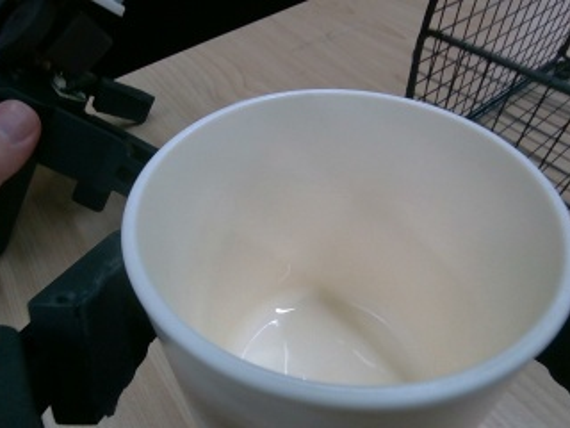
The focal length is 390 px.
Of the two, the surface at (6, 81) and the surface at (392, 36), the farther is the surface at (392, 36).
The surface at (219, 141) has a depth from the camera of 9.1 cm.
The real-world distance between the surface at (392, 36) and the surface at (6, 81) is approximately 31.5 cm.
